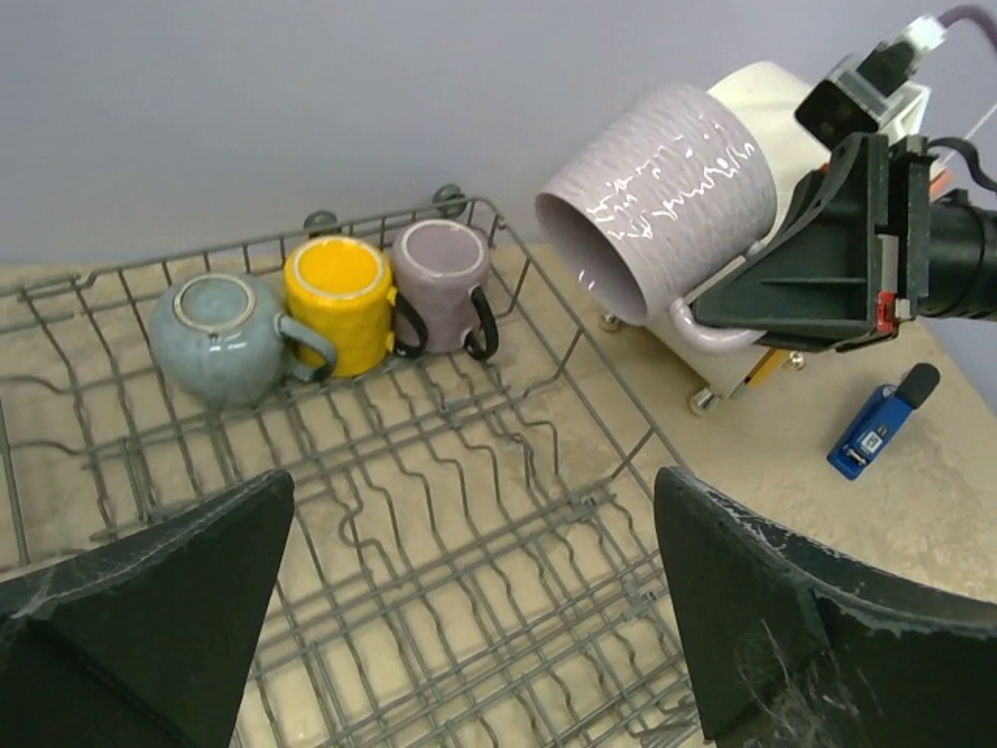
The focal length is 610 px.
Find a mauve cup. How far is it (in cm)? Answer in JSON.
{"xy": [441, 264], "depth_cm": 49.7}
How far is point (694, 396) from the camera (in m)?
0.585
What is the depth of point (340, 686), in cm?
39.2
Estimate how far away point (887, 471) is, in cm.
60.1
